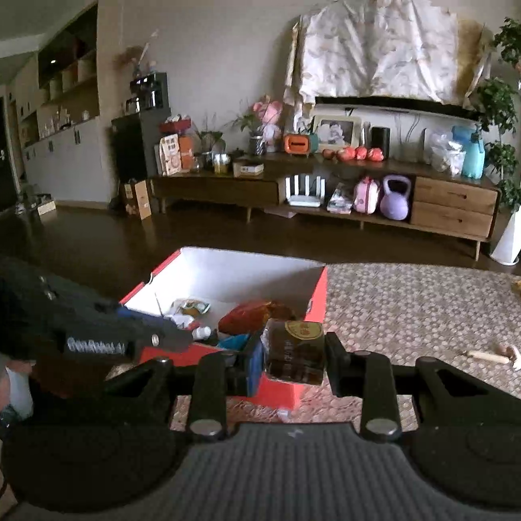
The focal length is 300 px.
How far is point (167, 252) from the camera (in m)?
1.840
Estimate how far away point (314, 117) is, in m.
1.915
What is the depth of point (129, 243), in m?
1.987
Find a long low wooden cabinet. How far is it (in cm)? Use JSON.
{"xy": [453, 204], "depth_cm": 151.7}
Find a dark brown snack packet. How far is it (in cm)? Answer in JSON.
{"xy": [295, 349], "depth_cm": 12.5}
